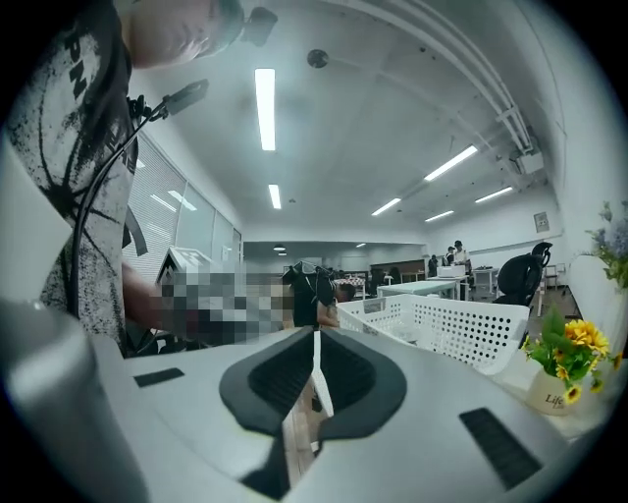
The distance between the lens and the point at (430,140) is 221 centimetres.
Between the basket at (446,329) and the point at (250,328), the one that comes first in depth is the point at (250,328).
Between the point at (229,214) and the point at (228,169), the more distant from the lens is the point at (229,214).
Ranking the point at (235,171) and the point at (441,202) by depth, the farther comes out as the point at (441,202).
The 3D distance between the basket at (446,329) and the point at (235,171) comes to 448 centimetres.
